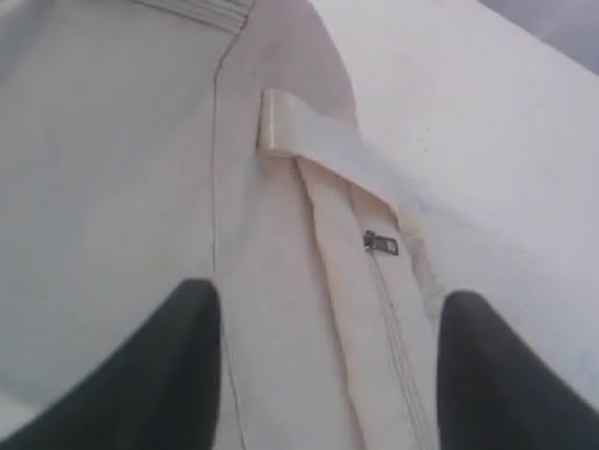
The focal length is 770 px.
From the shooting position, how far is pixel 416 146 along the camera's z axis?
61.9cm

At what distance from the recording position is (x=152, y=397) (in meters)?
0.09

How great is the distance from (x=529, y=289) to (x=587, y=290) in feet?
0.16

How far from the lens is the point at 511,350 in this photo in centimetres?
9.9

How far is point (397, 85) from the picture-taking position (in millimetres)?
650

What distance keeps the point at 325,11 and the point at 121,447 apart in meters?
0.64

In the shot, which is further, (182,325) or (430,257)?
(430,257)

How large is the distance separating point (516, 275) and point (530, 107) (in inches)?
7.03

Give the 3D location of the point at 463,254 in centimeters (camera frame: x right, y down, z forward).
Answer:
(12.1, 2.2, 57.4)

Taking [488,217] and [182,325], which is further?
[488,217]

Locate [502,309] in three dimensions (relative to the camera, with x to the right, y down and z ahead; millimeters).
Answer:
(145, 60, 557)

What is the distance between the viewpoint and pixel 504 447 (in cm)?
8.7

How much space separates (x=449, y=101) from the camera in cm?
65.4

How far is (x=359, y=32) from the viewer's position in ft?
2.21

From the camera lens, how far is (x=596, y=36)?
0.78 meters

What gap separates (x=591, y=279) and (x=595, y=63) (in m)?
0.32

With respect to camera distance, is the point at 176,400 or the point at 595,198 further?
the point at 595,198
